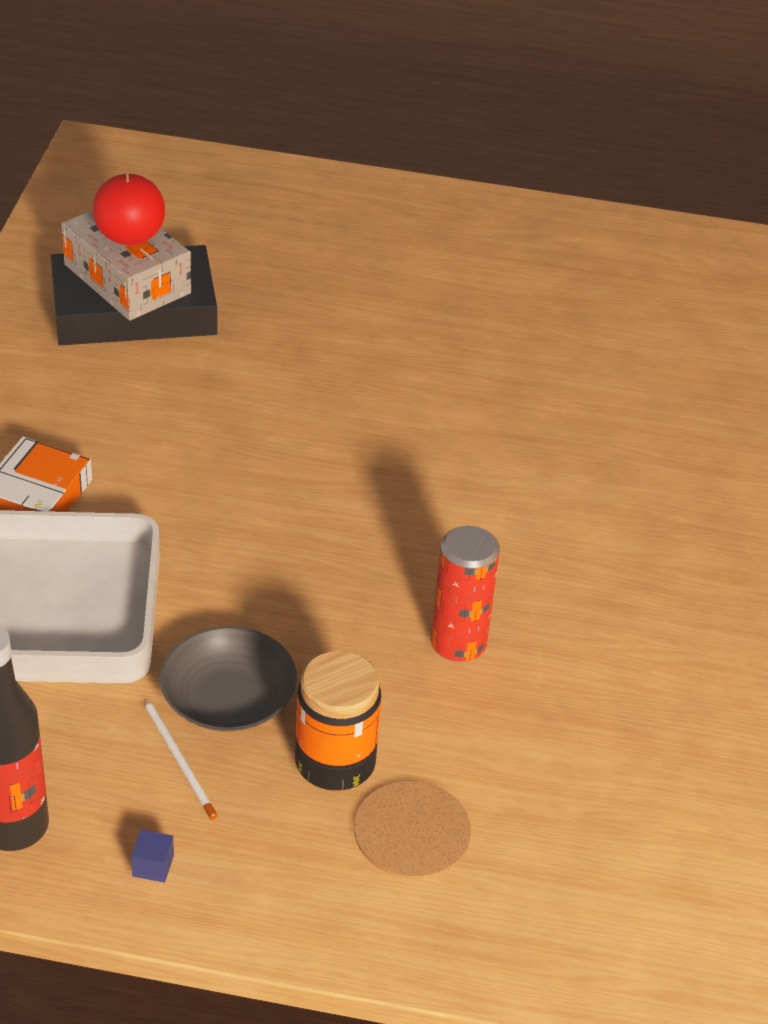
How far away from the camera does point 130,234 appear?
2027mm

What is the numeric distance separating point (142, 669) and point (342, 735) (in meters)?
0.233

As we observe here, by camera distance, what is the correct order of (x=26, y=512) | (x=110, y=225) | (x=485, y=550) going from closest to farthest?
(x=485, y=550)
(x=26, y=512)
(x=110, y=225)

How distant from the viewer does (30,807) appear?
1584 millimetres

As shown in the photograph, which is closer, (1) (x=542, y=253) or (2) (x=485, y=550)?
(2) (x=485, y=550)

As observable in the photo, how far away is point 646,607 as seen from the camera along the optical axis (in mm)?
1856

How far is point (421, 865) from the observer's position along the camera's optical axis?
1.620 m

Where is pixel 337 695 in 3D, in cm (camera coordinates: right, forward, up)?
(-3.9, 160.7, -15.3)

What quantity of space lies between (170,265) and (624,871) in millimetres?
830

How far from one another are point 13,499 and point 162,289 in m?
0.324

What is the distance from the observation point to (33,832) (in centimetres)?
160.8

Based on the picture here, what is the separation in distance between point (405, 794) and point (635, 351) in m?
0.682

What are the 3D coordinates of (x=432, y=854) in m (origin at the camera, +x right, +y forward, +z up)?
(0.041, 1.629, -0.290)

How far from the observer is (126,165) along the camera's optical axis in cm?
234.3

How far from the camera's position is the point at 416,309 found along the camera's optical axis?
2171mm

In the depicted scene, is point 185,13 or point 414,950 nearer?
point 414,950

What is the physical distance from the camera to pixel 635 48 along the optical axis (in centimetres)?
421.2
